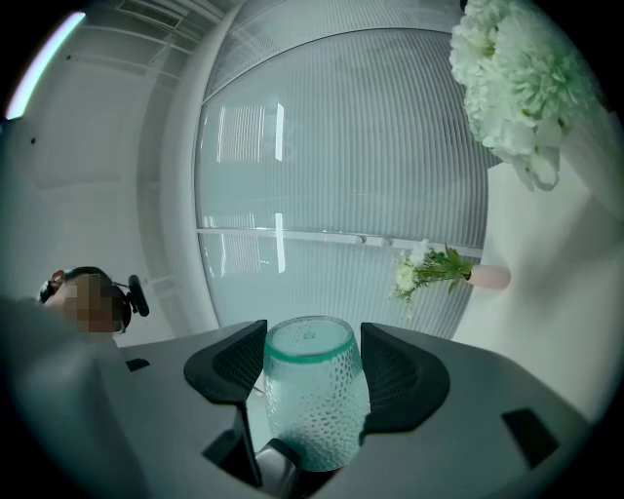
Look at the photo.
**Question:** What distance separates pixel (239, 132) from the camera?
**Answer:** 66.3 centimeters

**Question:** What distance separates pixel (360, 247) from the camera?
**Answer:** 55.6 centimeters

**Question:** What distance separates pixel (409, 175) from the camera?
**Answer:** 42.3 centimeters

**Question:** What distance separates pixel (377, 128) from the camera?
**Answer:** 41.9 centimeters

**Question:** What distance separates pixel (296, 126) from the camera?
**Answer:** 53.5 centimeters

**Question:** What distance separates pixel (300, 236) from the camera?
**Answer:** 63.7 centimeters

